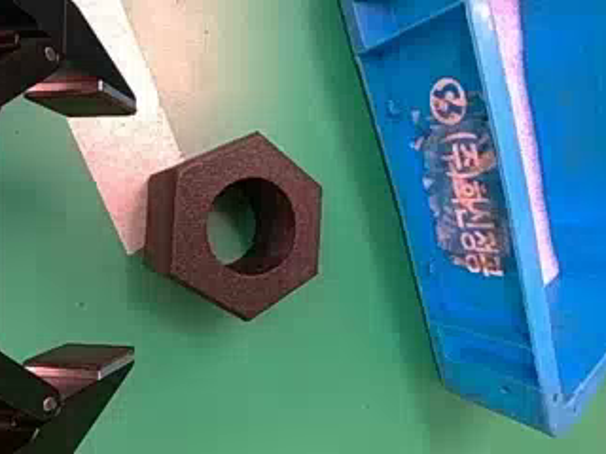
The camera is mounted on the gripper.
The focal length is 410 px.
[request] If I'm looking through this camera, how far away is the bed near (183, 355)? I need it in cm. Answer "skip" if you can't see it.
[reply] skip
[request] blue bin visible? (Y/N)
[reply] Y
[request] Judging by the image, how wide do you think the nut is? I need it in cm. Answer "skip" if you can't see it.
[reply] 10 cm
